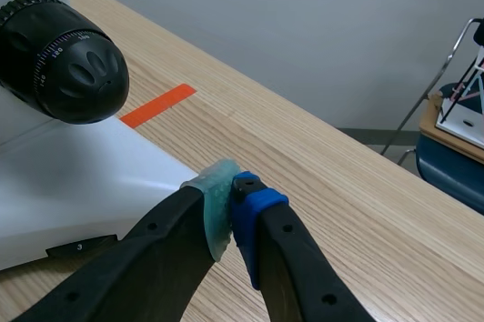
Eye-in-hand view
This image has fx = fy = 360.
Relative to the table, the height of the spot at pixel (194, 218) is 15.8cm.
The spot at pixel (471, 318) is 0.0cm above the table.
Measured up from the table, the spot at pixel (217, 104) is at 0.0cm.
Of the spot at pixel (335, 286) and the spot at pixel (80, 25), the spot at pixel (335, 286) is higher.
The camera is 24.6cm above the table.
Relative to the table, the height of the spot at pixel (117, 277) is 17.6cm.
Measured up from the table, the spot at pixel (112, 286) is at 17.6cm.
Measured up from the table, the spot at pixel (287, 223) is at 16.9cm.
